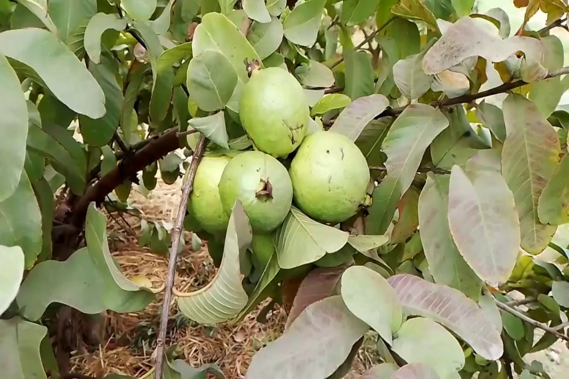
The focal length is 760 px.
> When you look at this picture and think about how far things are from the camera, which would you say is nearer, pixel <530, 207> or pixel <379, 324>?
Pixel <530, 207> and pixel <379, 324> differ in depth, and the closer of them is pixel <379, 324>.
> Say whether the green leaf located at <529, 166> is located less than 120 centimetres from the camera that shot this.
yes
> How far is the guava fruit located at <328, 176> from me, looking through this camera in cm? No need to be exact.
Judging by eye, the guava fruit located at <328, 176> is 55 centimetres from the camera.
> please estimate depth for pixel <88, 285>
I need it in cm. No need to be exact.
Pixel <88, 285> has a depth from the camera of 58 centimetres.
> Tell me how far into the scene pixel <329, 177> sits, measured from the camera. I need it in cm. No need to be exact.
The depth at pixel <329, 177> is 55 centimetres.
